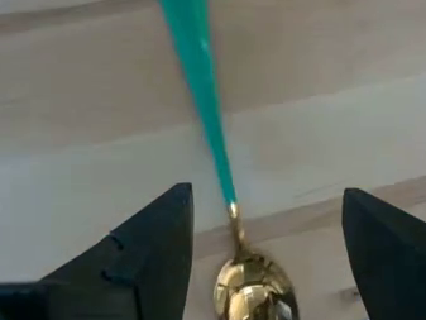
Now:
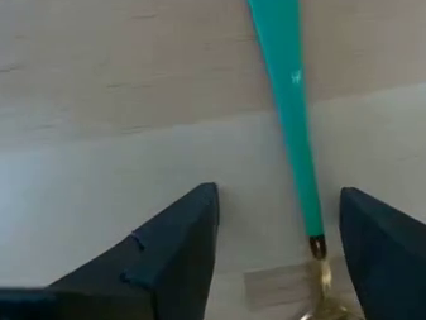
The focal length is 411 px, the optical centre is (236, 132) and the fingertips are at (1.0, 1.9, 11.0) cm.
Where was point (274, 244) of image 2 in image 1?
[206, 213]
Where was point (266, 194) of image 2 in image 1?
[198, 179]
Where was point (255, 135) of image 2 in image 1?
[186, 140]
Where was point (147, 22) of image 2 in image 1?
[107, 66]
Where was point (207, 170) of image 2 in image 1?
[156, 166]
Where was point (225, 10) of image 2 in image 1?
[161, 57]
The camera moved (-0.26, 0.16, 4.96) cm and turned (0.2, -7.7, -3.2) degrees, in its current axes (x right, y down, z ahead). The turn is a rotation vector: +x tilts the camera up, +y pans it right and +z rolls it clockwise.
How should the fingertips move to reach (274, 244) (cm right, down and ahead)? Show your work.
Match in image 1: (206, 213)
Lens distortion: small
Corrected for the turn = (206, 213) rotated by (-0.2, 7.7, 3.2) degrees = (257, 214)
Disparity in y = 214 - 244 = -30 px
Pixels from centre = 214 - 132 = 82 px
Depth = (focal length * move down - pixels from centre * move ahead) / disparity = (411 * 0.16 - 82 * 4.96) / (-30) = (65.76 - 406.72) / (-30) = -340.96 / (-30) = 11.4 cm
Right of the camera = (x - centre x) * depth / focal length = (274 - 236) * 11.4 / 411 = 1.1 cm
Down from the camera = (y - centre y) * depth / focal length = (244 - 132) * 11.4 / 411 = 3.1 cm
Offset = (right, down, depth) - fingertips = (1.1, 3.1, 11.4) - (1.0, 1.9, 11.0) = (0.1, 1.2, 0.4) cm
Would the fingertips close on that exact spot? maybe
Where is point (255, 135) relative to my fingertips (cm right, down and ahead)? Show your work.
Match in image 1: (186, 140)
Lens distortion: small
Corrected for the turn = (186, 140) rotated by (-0.2, 7.7, 3.2) degrees = (241, 140)
Disparity in x = 241 - 255 = -14 px
Pixels from centre = 241 - 236 = 5 px
Depth = (focal length * move right - pixels from centre * move ahead) / disparity = (411 * (-0.26) - 5 * 4.96) / (-14) = (-106.86 - 24.8) / (-14) = -131.66 / (-14) = 9.4 cm
Right of the camera = (x - centre x) * depth / focal length = (255 - 236) * 9.4 / 411 = 0.4 cm
Down from the camera = (y - centre y) * depth / focal length = (135 - 132) * 9.4 / 411 = 0.1 cm
Offset = (right, down, depth) - fingertips = (0.4, 0.1, 9.4) - (1.0, 1.9, 11.0) = (-0.6, -1.8, -1.6) cm
Would the fingertips close on that exact spot? no
